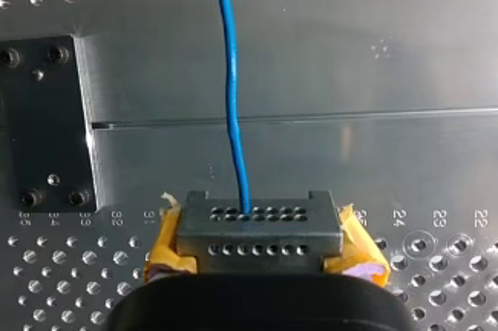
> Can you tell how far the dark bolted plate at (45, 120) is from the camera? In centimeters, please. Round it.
26 cm
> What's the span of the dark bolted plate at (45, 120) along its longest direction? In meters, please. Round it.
0.10 m
